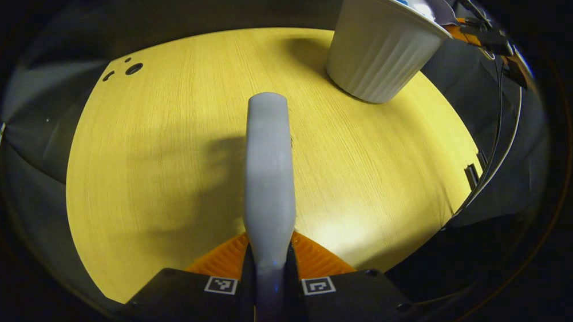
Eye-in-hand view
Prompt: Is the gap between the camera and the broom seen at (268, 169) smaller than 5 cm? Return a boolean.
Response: false

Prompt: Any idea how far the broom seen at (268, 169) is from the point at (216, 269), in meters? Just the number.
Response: 0.078

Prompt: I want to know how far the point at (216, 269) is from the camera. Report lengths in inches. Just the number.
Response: 3.3

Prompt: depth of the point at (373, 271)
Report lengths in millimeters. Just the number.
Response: 73

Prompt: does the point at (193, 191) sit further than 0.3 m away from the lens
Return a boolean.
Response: false

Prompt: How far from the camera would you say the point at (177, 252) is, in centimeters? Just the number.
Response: 17.2

